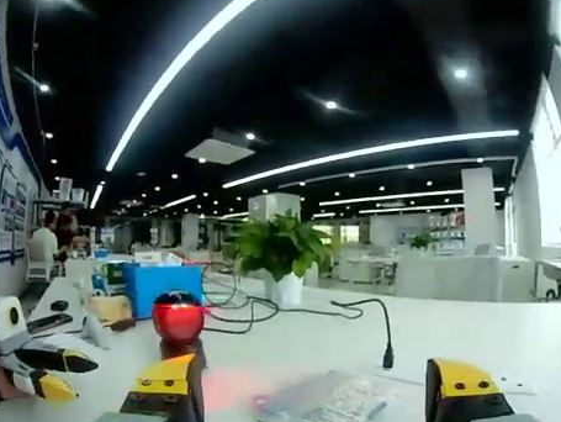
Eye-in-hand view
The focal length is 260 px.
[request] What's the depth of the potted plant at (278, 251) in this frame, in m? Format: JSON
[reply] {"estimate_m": 0.83}
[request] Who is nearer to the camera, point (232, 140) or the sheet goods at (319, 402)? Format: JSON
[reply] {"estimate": "sheet goods at (319, 402)"}
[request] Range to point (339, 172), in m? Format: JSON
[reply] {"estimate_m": 5.22}
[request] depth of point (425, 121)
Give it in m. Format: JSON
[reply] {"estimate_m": 3.15}
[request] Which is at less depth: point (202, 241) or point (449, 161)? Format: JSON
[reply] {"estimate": "point (449, 161)"}
